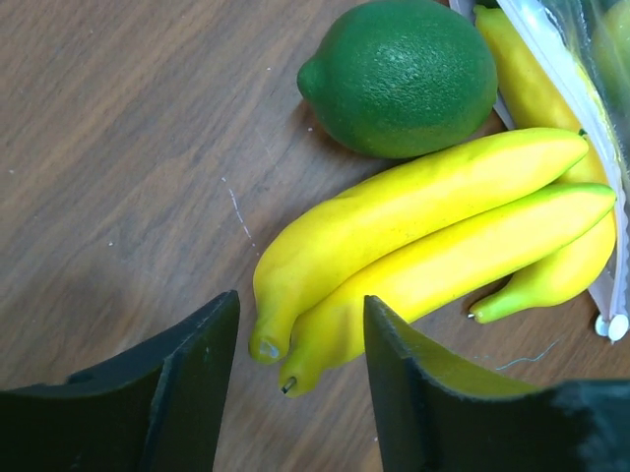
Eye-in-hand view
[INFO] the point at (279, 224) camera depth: 20.3 cm
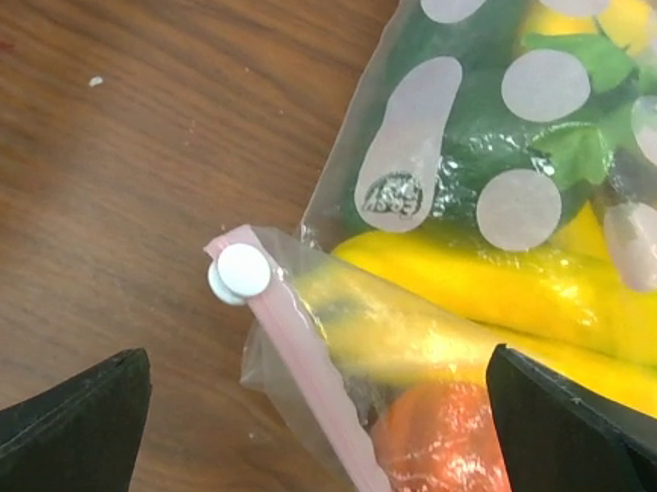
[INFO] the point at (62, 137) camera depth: 26.7 cm
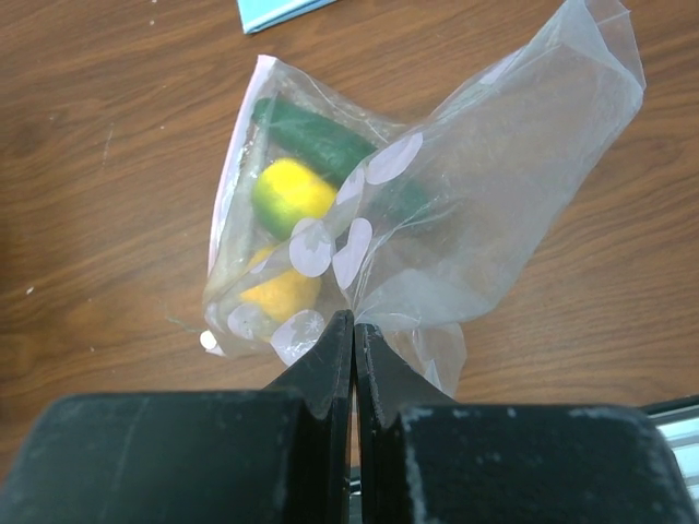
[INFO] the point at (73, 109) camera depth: 40.4 cm
